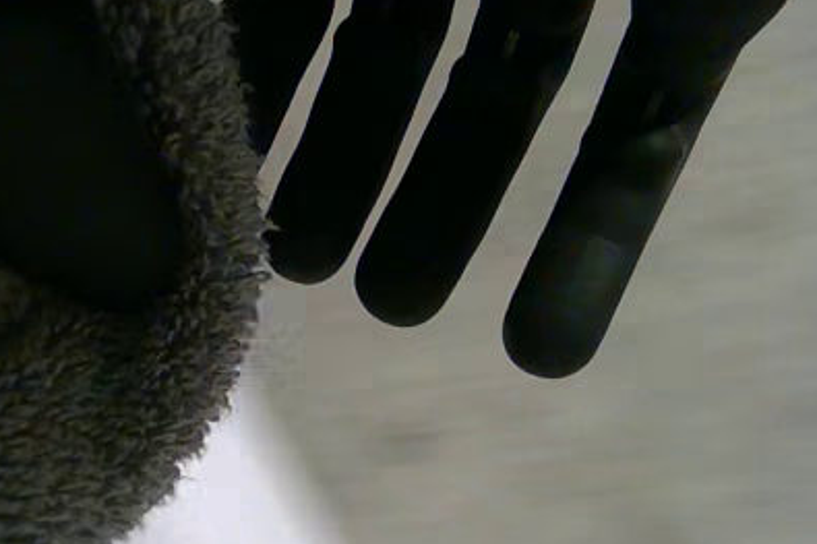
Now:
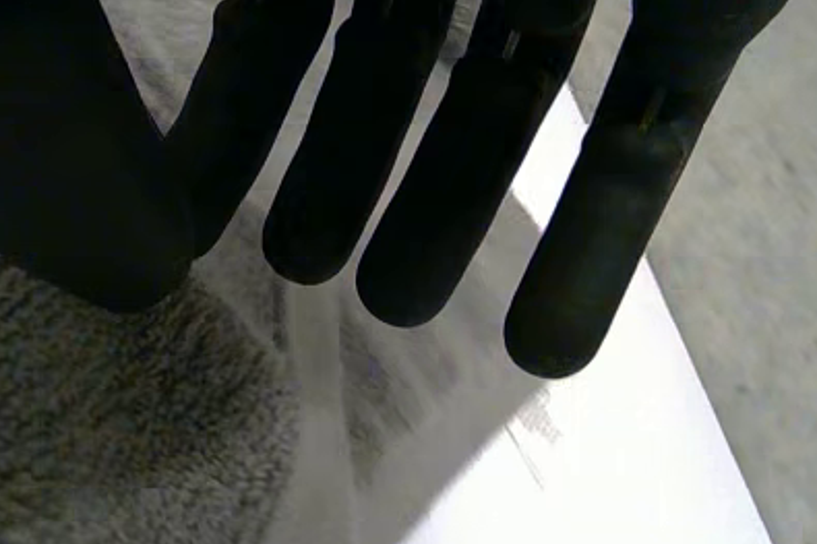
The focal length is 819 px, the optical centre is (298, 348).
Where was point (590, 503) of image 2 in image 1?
out of view
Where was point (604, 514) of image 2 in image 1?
out of view
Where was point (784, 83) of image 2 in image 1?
[505, 477]
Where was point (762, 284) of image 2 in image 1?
out of view
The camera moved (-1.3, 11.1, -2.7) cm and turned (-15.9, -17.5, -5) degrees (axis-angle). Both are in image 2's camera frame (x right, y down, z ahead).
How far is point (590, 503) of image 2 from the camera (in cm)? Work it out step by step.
In image 1: out of view, so can't triangulate
Depth ~ 29.3 cm
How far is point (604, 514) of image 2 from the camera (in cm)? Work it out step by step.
In image 1: out of view, so can't triangulate
Depth ~ 29.8 cm
